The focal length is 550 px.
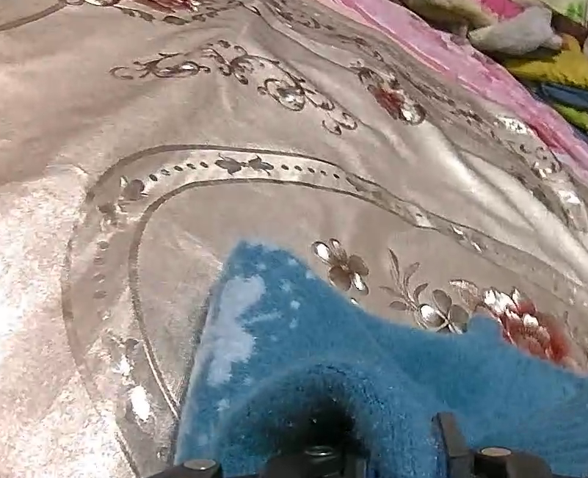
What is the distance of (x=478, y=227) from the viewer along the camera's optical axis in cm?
45.2

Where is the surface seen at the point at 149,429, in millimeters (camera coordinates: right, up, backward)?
(-55, -68, -189)

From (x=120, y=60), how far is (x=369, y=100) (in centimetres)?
24.5

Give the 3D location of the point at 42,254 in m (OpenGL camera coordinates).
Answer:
(-0.109, -0.004, -0.219)

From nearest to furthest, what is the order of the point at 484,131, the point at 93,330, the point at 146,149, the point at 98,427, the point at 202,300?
the point at 98,427 < the point at 93,330 < the point at 202,300 < the point at 146,149 < the point at 484,131

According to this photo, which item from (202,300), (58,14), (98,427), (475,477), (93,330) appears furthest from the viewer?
(58,14)

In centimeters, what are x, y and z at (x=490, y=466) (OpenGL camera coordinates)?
(3.6, -4.3, -9.2)

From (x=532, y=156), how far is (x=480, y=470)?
638mm

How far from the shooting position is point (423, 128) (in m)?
0.532

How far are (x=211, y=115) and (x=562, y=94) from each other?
1.493 m

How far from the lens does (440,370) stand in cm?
27.4

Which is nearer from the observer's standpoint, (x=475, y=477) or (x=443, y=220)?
(x=475, y=477)

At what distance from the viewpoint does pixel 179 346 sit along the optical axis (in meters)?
0.222

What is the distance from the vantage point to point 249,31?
46.8 cm

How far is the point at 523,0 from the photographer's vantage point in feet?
4.739

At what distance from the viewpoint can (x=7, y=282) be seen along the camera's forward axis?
0.202 metres

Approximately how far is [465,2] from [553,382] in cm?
129.4

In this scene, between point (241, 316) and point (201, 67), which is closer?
point (241, 316)

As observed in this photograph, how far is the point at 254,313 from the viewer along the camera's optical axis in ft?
0.653

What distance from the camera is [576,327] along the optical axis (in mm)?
414

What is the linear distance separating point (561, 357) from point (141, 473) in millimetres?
323

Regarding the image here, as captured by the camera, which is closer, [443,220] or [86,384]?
[86,384]

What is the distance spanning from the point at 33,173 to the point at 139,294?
0.278 feet
